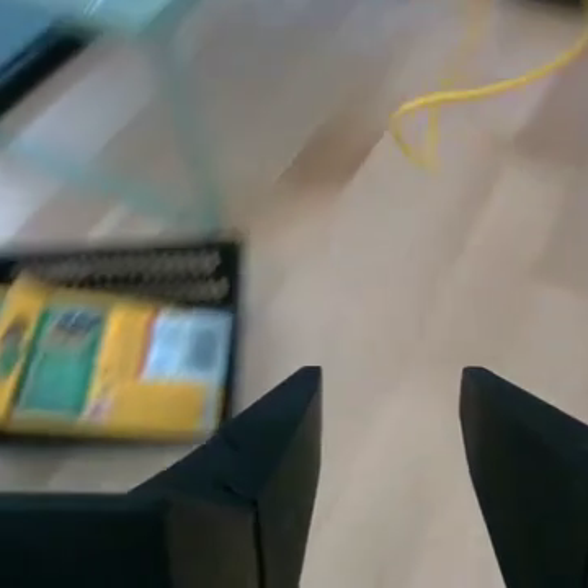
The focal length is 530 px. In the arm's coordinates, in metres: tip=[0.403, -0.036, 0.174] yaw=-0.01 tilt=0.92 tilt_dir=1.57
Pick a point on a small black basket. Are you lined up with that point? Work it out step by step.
Small black basket: at (185, 271)
Spot straight below the gripper: (364, 532)
Offset right in the picture ≈ -0.099 m
Offset up in the picture ≈ 0.129 m
Picture right, in the arm's axes = (cos(yaw), sin(yaw)) = (cos(-0.01), sin(-0.01)) = (1.000, -0.010)
Picture up, in the arm's axes = (-sin(yaw), cos(yaw)) = (0.010, 1.000)
Move = offset right × picture right + offset up × picture up = -0.099 × (1.000, -0.010) + 0.129 × (0.010, 1.000) = (-0.098, 0.130) m
New position = tip + move = (0.403, -0.036) + (-0.098, 0.130) = (0.305, 0.094) m
Length of the move = √((-0.098)² + 0.130²) = 0.163 m
Lined up (within 0.02 m)? 0.163 ≥ 0.02, so no
